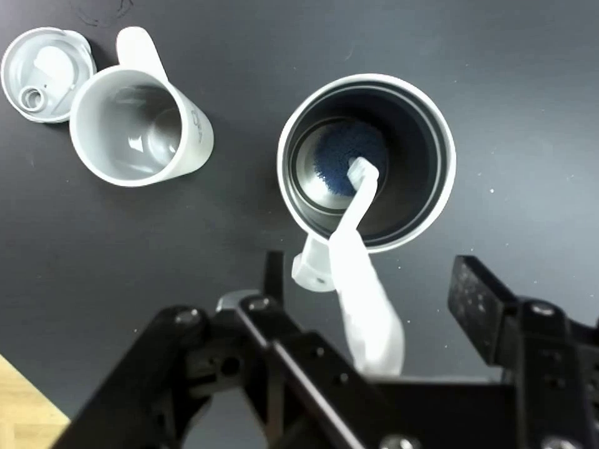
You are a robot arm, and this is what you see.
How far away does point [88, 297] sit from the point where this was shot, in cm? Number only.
47.1
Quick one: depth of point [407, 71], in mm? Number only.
431
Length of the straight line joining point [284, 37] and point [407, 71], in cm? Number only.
11.9
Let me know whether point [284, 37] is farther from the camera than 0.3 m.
yes
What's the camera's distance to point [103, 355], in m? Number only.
0.479
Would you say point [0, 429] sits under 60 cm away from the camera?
no
